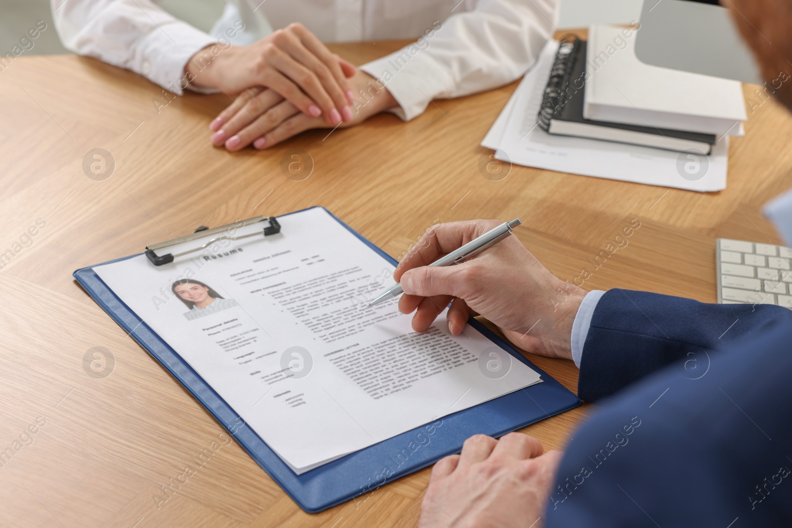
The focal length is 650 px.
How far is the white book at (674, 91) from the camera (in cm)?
126.9
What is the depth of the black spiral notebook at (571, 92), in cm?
128.0
